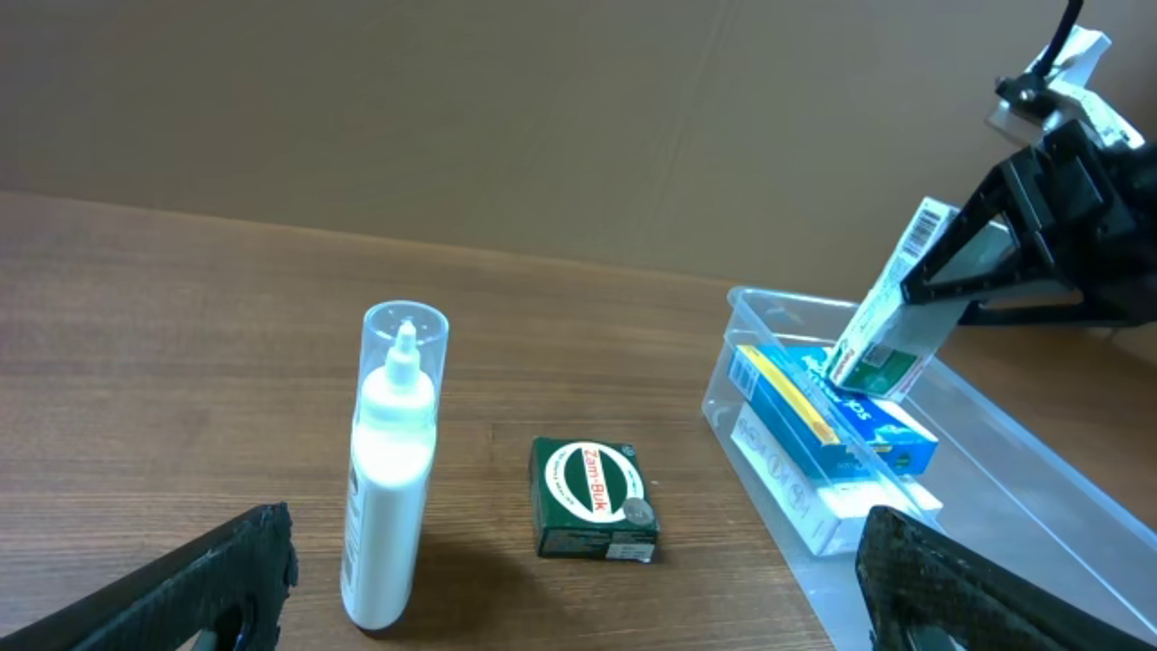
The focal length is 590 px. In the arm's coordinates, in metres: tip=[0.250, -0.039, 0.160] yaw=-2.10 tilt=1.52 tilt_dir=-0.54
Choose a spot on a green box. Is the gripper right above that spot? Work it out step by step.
Green box: at (593, 498)
Spot straight below the gripper: below the image
Error right in the image ≈ 0.034 m
Error up in the image ≈ 0.161 m
Image right, in the arm's axes = (cos(yaw), sin(yaw)) = (cos(-2.10), sin(-2.10)) = (-0.505, -0.863)
Image up, in the arm's axes = (-sin(yaw), cos(yaw)) = (0.863, -0.505)
Move = error right × image right + error up × image up = 0.034 × (-0.505, -0.863) + 0.161 × (0.863, -0.505) = (0.122, -0.111) m
Target = tip + move = (0.250, -0.039) + (0.122, -0.111) = (0.372, -0.150) m
Length of the move = √(0.122² + (-0.111)²) = 0.165 m
Lined up (within 0.02 m)? 0.165 ≥ 0.02, so no
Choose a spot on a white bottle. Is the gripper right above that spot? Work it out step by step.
White bottle: at (389, 462)
Spot straight below the gripper: below the image
Error right in the image ≈ -0.054 m
Error up in the image ≈ 0.090 m
Image right, in the arm's axes = (cos(yaw), sin(yaw)) = (cos(-2.10), sin(-2.10)) = (-0.505, -0.863)
Image up, in the arm's axes = (-sin(yaw), cos(yaw)) = (0.863, -0.505)
Move = error right × image right + error up × image up = -0.054 × (-0.505, -0.863) + 0.090 × (0.863, -0.505) = (0.105, 0.001) m
Target = tip + move = (0.250, -0.039) + (0.105, 0.001) = (0.355, -0.038) m
Length of the move = √(0.105² + 0.001²) = 0.105 m
Lined up (within 0.02 m)? 0.105 ≥ 0.02, so no
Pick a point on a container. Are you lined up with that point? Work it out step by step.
Container: at (1065, 525)
Spot straight below the gripper: below the image
Error right in the image ≈ 0.277 m
Error up in the image ≈ 0.148 m
Image right, in the arm's axes = (cos(yaw), sin(yaw)) = (cos(-2.10), sin(-2.10)) = (-0.505, -0.863)
Image up, in the arm's axes = (-sin(yaw), cos(yaw)) = (0.863, -0.505)
Move = error right × image right + error up × image up = 0.277 × (-0.505, -0.863) + 0.148 × (0.863, -0.505) = (-0.012, -0.314) m
Target = tip + move = (0.250, -0.039) + (-0.012, -0.314) = (0.238, -0.353) m
Length of the move = √((-0.012)² + (-0.314)²) = 0.314 m
Lined up (within 0.02 m)? 0.314 ≥ 0.02, so no
